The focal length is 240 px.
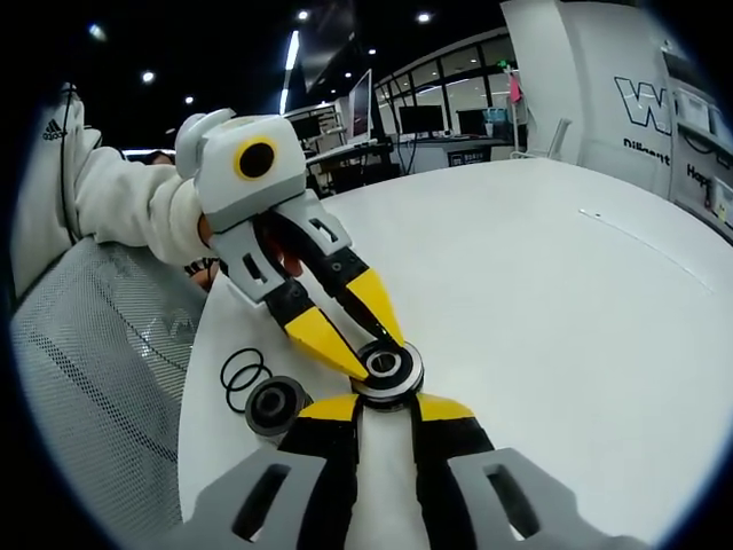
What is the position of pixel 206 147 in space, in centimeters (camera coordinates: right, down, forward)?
(-8.8, -6.9, 8.7)

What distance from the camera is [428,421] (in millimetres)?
79

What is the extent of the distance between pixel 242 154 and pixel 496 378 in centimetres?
18.6

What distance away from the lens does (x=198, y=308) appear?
0.265 metres

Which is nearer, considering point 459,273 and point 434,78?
point 459,273

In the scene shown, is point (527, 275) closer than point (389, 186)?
Yes

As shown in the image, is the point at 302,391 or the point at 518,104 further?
the point at 518,104

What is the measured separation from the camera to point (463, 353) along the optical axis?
143 millimetres

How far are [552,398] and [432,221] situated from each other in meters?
0.271

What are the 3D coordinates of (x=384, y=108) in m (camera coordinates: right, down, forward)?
(0.148, -3.670, 4.179)

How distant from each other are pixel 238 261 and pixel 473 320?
16.1cm

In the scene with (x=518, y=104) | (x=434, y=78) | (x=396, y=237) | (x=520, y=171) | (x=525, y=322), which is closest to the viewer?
(x=525, y=322)

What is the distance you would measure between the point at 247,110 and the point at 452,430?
19.135ft

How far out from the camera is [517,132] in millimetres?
1788

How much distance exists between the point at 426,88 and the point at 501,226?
486.8cm

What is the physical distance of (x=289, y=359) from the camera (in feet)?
0.544

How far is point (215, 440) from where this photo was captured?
0.109 metres

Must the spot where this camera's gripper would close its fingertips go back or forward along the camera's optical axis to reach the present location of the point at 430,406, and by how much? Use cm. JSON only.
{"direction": "back", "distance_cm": 3.6}

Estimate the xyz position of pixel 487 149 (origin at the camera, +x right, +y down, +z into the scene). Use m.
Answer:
(1.026, -1.236, 1.855)

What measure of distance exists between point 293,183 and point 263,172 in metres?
0.025

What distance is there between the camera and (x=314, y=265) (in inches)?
5.98

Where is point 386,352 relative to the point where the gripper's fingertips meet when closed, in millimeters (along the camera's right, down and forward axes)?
(1, -23, 6)

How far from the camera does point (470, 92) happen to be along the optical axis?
2.747 meters

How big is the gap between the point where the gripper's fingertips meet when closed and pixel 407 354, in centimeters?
2.5

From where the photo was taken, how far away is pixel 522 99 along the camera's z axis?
151.1cm

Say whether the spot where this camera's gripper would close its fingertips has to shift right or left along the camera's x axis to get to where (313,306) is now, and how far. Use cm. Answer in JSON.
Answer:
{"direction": "left", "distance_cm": 3.8}

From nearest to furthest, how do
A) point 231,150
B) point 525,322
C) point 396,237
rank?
point 231,150 → point 525,322 → point 396,237
